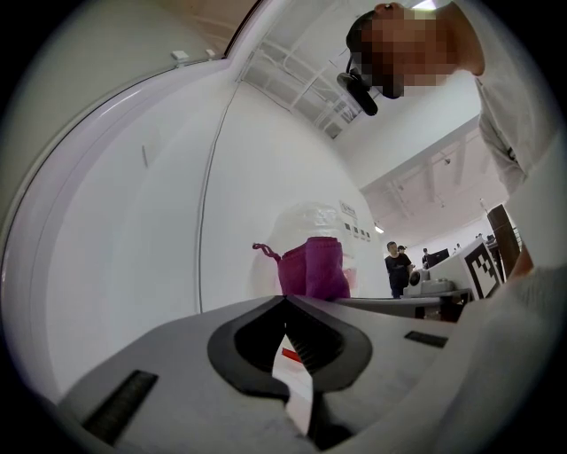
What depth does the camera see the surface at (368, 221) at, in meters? Roughly 1.423 m.
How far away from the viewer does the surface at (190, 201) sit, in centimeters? The depth is 39.5 cm.
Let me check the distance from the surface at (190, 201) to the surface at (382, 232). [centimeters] About 679.3 cm.
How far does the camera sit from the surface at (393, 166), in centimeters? Looks like 123.3 cm.
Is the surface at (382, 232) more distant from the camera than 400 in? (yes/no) no
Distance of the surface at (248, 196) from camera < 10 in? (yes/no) no
